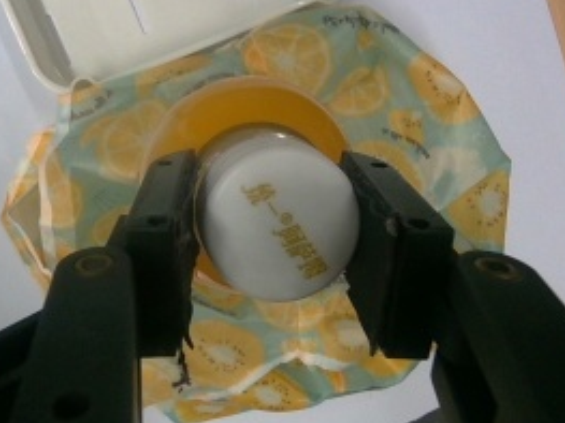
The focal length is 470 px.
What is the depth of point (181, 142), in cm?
12.4
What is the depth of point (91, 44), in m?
0.305
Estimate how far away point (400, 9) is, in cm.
33.3
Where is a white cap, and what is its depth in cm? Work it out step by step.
Pixel: (280, 222)
Edge pixels: (278, 134), (278, 299)
Apparent span = 299 - 134 = 165 px
Real span ≈ 3.2 cm
Depth = focal length · real span / apparent span = 470 · 3.2 / 165 = 9.1 cm
